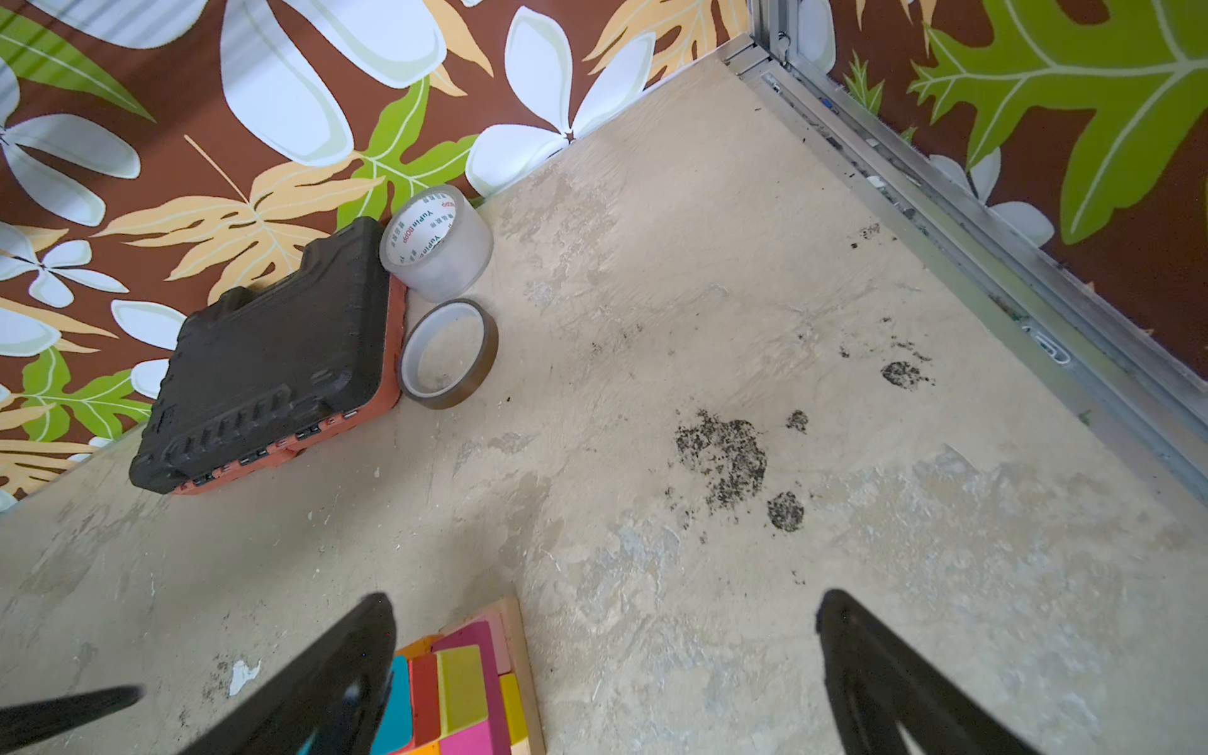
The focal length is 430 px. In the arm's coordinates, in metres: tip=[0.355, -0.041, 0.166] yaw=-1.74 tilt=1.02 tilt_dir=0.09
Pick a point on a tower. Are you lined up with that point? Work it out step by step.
Tower: pixel (467, 693)
Going straight down, the gripper lands at: (713, 621)
Gap right in the picture ≈ -0.107 m
Gap up in the picture ≈ -0.027 m
Picture right, in the arm's axes = (cos(yaw), sin(yaw)) = (cos(-1.74), sin(-1.74)) = (-0.168, -0.986)
Picture up, in the arm's axes = (-sin(yaw), cos(yaw)) = (0.986, -0.168)
Move = gap right × picture right + gap up × picture up = -0.107 × (-0.168, -0.986) + (-0.027) × (0.986, -0.168) = (-0.009, 0.110) m
New position = tip + move = (0.355, -0.041) + (-0.009, 0.110) = (0.346, 0.069) m
Distance to move = √((-0.009)² + 0.110²) = 0.110 m
Lined up (within 0.02 m)? 0.110 ≥ 0.02, so no
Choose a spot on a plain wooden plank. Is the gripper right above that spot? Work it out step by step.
Plain wooden plank: pixel (524, 667)
Going straight down, the gripper lands at: (713, 621)
Gap right in the picture ≈ -0.107 m
Gap up in the picture ≈ -0.021 m
Picture right, in the arm's axes = (cos(yaw), sin(yaw)) = (cos(-1.74), sin(-1.74)) = (-0.168, -0.986)
Picture up, in the arm's axes = (-sin(yaw), cos(yaw)) = (0.986, -0.168)
Move = gap right × picture right + gap up × picture up = -0.107 × (-0.168, -0.986) + (-0.021) × (0.986, -0.168) = (-0.003, 0.109) m
New position = tip + move = (0.355, -0.041) + (-0.003, 0.109) = (0.352, 0.068) m
Distance to move = √((-0.003)² + 0.109²) = 0.109 m
Lined up (within 0.02 m)? 0.109 ≥ 0.02, so no
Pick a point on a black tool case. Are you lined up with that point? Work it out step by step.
Black tool case: pixel (274, 359)
Going straight down, the gripper lands at: (713, 621)
Gap right in the picture ≈ -0.339 m
Gap up in the picture ≈ 0.188 m
Picture right, in the arm's axes = (cos(yaw), sin(yaw)) = (cos(-1.74), sin(-1.74)) = (-0.168, -0.986)
Picture up, in the arm's axes = (-sin(yaw), cos(yaw)) = (0.986, -0.168)
Move = gap right × picture right + gap up × picture up = -0.339 × (-0.168, -0.986) + 0.188 × (0.986, -0.168) = (0.242, 0.303) m
New position = tip + move = (0.355, -0.041) + (0.242, 0.303) = (0.597, 0.262) m
Distance to move = √(0.242² + 0.303²) = 0.388 m
Lined up (within 0.02 m)? 0.388 ≥ 0.02, so no
